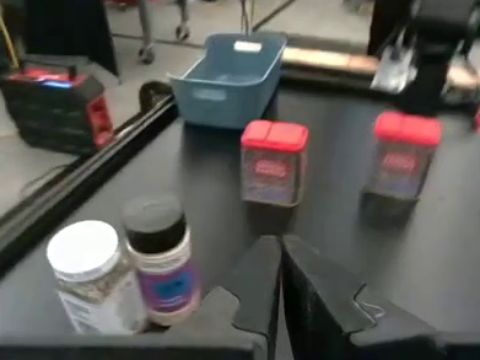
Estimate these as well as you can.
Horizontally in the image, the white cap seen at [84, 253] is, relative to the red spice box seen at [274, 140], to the left.
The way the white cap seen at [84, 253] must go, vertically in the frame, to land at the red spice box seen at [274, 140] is up.
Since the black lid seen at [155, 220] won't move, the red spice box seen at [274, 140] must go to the left in the image to meet it.
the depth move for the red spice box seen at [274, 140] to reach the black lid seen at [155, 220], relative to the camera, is closer
